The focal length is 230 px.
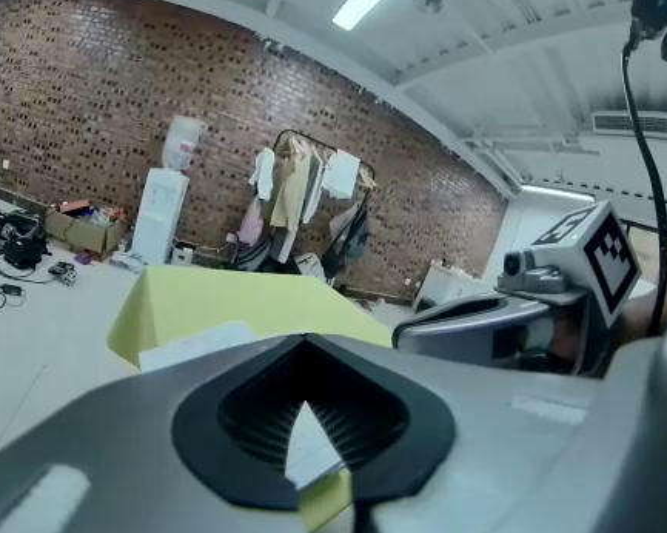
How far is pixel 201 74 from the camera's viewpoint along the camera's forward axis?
143.9 centimetres

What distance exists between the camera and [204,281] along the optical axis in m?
0.55

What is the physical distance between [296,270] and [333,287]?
926mm

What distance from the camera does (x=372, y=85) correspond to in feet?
7.07

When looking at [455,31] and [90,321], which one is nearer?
[90,321]

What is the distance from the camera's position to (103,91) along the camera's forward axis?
3.554ft

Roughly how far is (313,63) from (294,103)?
508 millimetres

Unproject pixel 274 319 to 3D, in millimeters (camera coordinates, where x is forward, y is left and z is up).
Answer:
(523, 130, -124)

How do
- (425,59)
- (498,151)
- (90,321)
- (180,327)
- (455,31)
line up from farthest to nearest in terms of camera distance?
(498,151), (425,59), (455,31), (90,321), (180,327)

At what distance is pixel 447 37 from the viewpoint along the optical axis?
143.9cm

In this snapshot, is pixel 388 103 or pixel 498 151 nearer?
pixel 388 103

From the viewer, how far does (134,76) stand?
1.17 meters

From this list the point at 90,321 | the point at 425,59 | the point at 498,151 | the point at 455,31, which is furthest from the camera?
the point at 498,151

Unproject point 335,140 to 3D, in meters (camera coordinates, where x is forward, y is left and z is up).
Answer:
(2.248, -0.047, 1.327)

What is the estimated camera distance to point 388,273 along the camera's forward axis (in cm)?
327.0

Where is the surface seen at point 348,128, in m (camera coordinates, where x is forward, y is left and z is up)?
(2.262, -0.207, 1.487)

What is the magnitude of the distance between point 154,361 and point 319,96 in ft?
8.38

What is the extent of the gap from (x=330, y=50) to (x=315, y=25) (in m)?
0.32

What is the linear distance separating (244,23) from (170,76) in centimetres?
90.4

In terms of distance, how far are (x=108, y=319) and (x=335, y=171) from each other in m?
2.00

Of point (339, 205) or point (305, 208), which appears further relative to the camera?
point (339, 205)

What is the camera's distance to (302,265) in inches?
85.62

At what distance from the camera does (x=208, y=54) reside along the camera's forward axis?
4.540 ft
